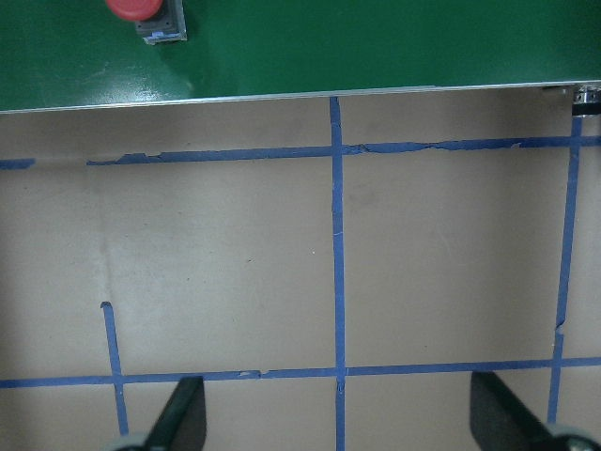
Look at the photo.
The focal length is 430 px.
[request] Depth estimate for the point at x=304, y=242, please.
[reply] 448 millimetres
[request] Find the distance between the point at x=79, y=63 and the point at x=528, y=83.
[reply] 362 millimetres
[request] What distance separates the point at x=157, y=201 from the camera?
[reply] 439 millimetres
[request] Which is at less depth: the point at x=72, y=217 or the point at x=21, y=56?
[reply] the point at x=21, y=56
